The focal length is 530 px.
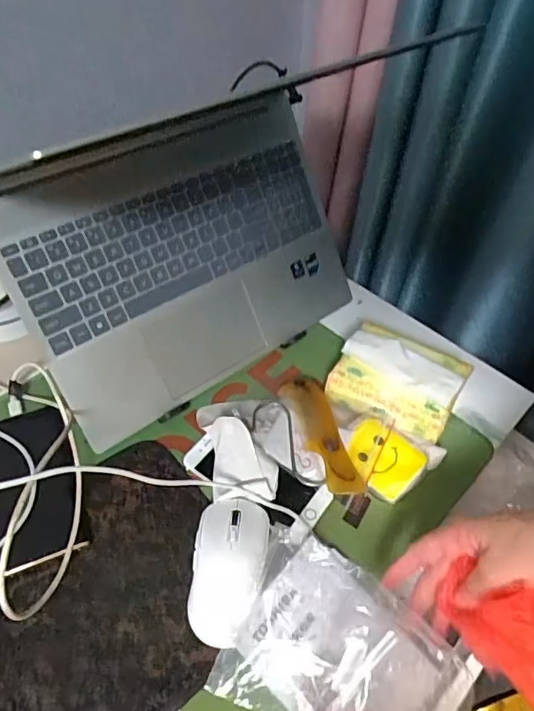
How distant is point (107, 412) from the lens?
0.506 m

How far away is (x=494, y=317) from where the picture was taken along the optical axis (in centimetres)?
71.7

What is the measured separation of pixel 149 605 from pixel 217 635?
6.4 centimetres

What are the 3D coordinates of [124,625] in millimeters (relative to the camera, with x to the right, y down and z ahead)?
(-110, 209, 411)

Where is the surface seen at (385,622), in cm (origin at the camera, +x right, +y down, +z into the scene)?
(7.9, 17.7, 35.2)

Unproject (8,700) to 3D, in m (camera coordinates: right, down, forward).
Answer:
(-0.181, 0.242, 0.372)

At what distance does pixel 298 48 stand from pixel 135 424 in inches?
22.24

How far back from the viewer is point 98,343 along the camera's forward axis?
1.622 feet

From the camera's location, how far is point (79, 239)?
47.9cm

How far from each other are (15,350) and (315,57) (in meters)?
0.580

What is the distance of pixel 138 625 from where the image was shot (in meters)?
0.412

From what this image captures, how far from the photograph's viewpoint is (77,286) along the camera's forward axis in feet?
1.575

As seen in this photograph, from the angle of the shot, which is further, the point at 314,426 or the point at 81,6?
the point at 81,6

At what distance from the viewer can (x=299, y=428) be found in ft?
1.708

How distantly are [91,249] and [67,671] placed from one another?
34.4cm

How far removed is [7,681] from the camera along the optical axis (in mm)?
379

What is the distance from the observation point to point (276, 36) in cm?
69.3

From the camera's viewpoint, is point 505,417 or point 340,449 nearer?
point 340,449

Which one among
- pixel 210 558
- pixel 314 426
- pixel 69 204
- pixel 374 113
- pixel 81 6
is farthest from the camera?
pixel 374 113

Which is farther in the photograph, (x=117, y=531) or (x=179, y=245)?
(x=179, y=245)

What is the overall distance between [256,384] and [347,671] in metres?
0.300

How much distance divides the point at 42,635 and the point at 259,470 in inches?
8.26

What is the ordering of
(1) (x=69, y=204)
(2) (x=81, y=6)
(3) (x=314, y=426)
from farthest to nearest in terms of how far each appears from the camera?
(2) (x=81, y=6), (3) (x=314, y=426), (1) (x=69, y=204)
